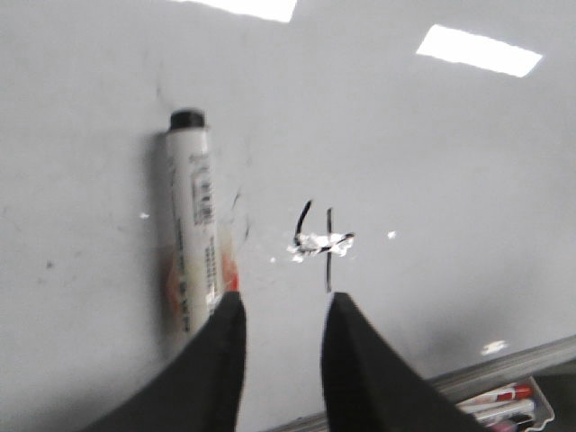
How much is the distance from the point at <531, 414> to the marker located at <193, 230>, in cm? ~55.4 centimeters
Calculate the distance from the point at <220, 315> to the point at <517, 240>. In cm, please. Straight line: 29.2 centimeters.
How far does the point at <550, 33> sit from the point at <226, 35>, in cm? My estimate is 25.6 centimeters.
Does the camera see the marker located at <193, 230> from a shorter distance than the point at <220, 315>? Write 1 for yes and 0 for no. 0
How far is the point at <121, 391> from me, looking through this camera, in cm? The camera is 17.9 centimeters from the point at <121, 391>.
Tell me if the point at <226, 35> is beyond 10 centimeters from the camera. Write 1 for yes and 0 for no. 1
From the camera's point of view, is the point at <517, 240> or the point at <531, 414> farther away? The point at <531, 414> sits farther back.
